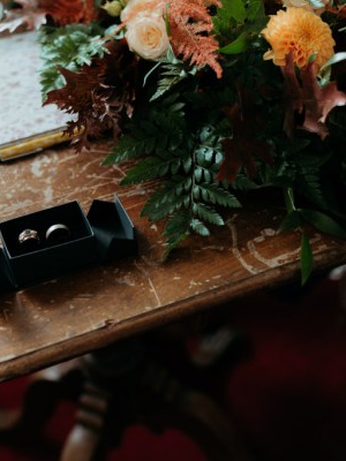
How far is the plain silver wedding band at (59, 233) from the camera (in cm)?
77.2
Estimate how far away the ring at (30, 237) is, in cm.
75.9
